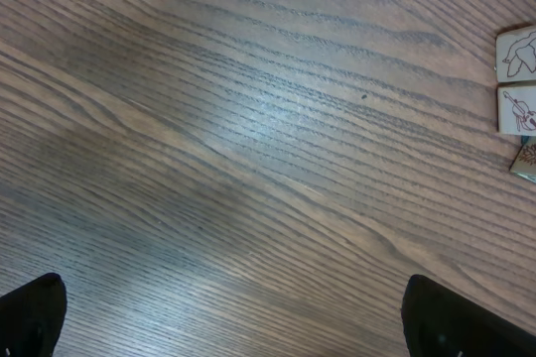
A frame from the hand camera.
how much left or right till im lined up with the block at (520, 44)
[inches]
6.7 to the right
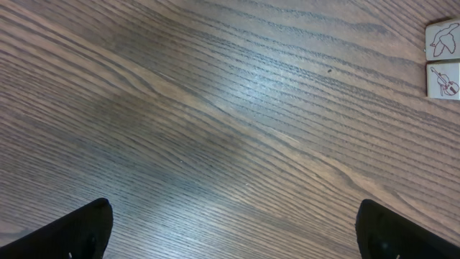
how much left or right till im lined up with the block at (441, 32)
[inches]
6.7 to the right
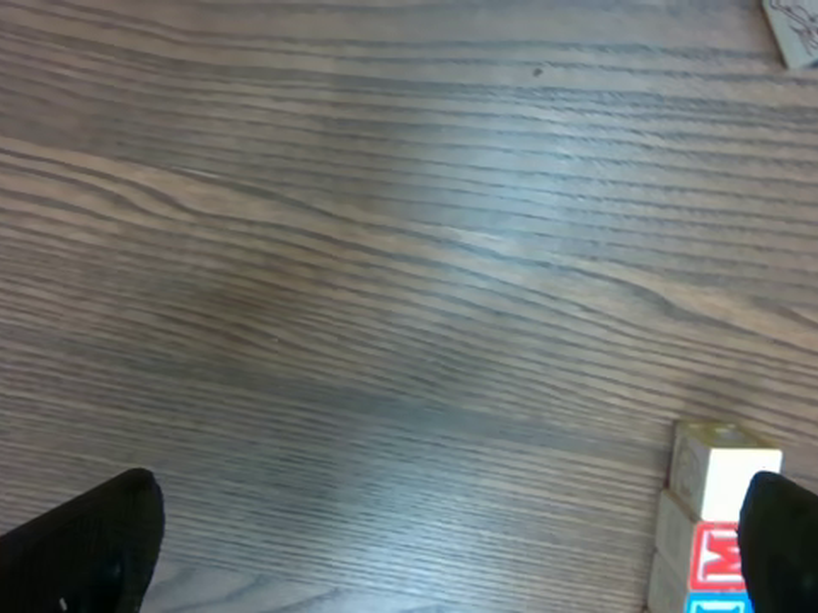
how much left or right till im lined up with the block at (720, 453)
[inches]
4.2 to the right
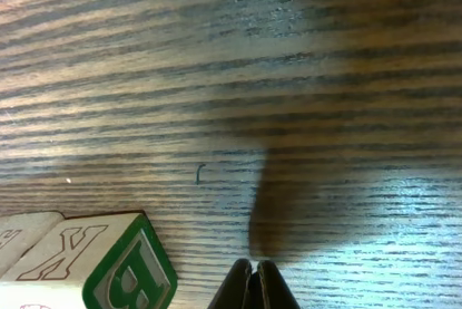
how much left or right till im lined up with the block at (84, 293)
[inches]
1.5 to the left
